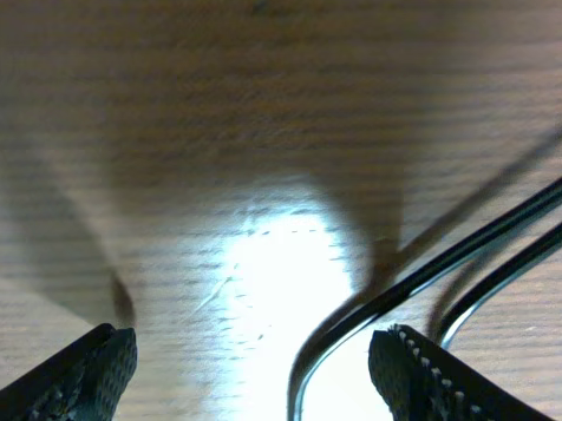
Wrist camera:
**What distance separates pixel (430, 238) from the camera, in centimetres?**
Roughly 9.2 cm.

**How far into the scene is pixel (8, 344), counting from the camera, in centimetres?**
Roughly 9.5 cm.

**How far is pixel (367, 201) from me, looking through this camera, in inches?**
Roughly 3.3 in.

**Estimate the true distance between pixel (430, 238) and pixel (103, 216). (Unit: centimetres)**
Roughly 7.4 cm.

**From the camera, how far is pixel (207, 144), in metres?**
Roughly 0.074 m.

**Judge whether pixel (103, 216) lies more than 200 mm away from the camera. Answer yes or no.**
No.

